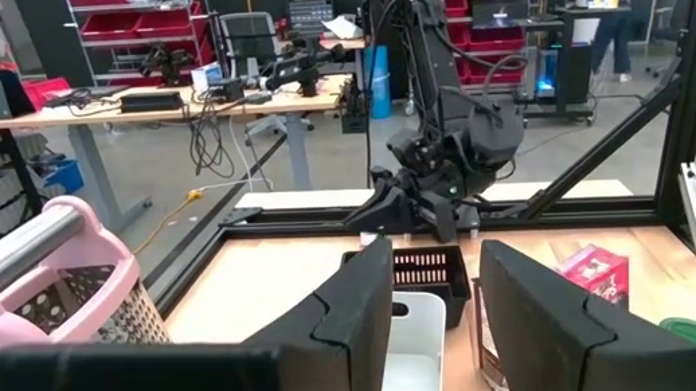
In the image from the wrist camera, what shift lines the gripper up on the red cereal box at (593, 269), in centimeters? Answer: 17.0cm right, 15.4cm down
